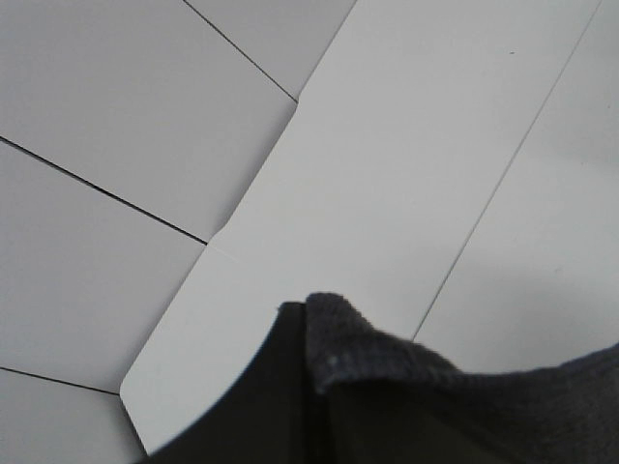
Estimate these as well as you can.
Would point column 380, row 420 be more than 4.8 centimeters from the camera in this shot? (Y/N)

Y

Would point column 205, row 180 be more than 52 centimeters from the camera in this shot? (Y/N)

Y

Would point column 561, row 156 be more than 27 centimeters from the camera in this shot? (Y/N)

Y

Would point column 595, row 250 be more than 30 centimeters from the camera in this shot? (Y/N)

Y

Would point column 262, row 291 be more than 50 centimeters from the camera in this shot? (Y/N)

Y

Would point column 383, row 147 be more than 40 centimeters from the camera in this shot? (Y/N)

Y

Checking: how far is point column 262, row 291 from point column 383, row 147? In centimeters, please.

34.9 centimeters

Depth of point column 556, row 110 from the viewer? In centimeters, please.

66.5 centimeters

